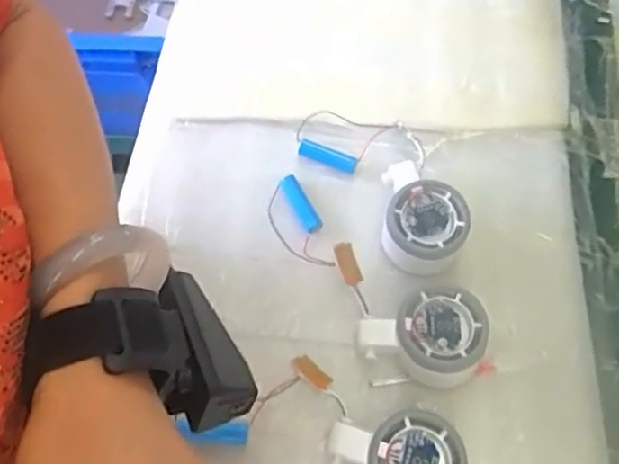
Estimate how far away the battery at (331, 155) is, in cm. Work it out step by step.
Endpoints: (298, 146), (356, 168)
Physical span ~ 5.2 cm
Apparent span = sqrt((356 - 298)**2 + (168 - 146)**2) = 62 px
Focal length ~ 640 px
Depth = focal length * physical span / apparent span = 640 * 5.2 / 62 = 53.7 cm
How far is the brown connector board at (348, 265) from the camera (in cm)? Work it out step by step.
Endpoints: (340, 242), (355, 287)
Physical span ~ 3.5 cm
Apparent span = sqrt((355 - 340)**2 + (287 - 242)**2) = 47 px
Depth = focal length * physical span / apparent span = 640 * 3.5 / 47 = 47.7 cm
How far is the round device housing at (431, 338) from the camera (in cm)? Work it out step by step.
Endpoints: (357, 337), (488, 337)
Physical span ~ 9.1 cm
Apparent span = 488 - 357 = 131 px
Depth = focal length * physical span / apparent span = 640 * 9.1 / 131 = 44.5 cm
